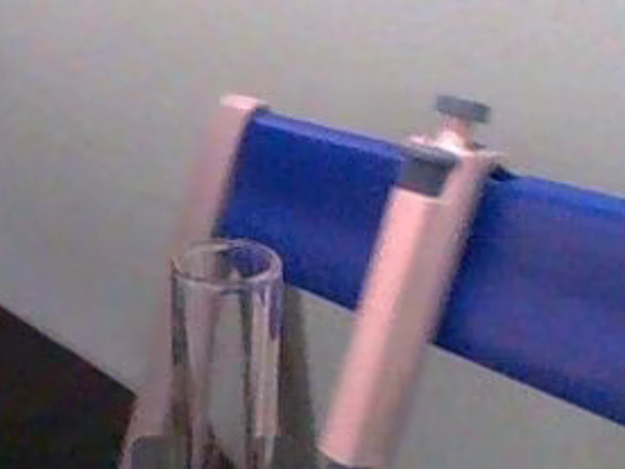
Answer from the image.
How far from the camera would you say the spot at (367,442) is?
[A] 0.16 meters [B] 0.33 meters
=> B
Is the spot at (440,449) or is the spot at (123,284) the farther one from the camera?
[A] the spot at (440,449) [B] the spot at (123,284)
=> B
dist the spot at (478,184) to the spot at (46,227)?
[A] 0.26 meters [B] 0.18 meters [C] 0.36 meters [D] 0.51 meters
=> D
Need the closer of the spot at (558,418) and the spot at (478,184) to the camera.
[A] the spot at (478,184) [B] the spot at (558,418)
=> A
